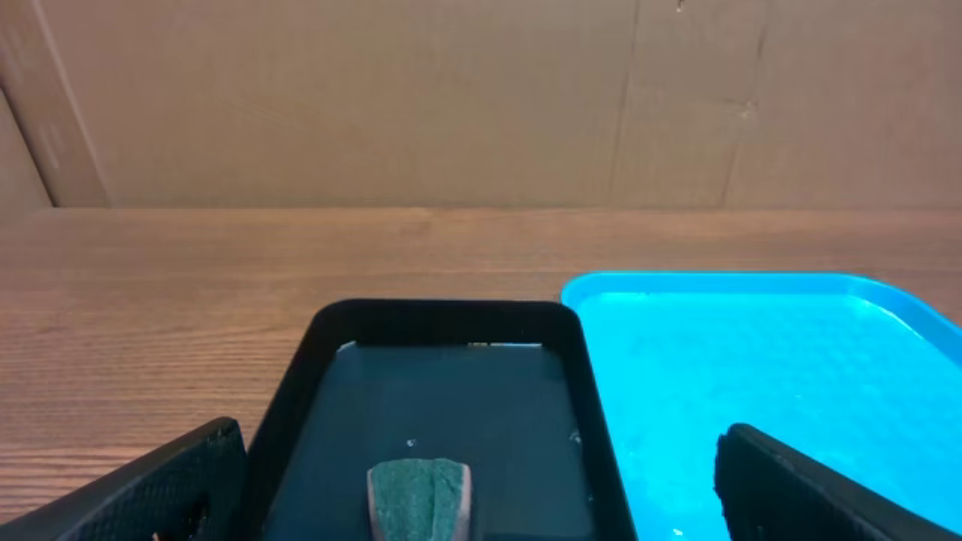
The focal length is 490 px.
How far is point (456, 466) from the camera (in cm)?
25.1
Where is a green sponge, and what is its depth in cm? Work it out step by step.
Position in the image: (420, 499)
Opposite edges: (369, 499), (471, 499)
Size in the image = 471 - 369 = 102 px
Actual size: about 5.0 cm
Distance from the camera = focal length * actual size / size in the image = 490 * 5.0 / 102 = 24.0 cm
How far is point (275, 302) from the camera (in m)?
0.430
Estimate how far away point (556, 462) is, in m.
0.281
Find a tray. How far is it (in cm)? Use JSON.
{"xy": [752, 362], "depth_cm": 35.7}
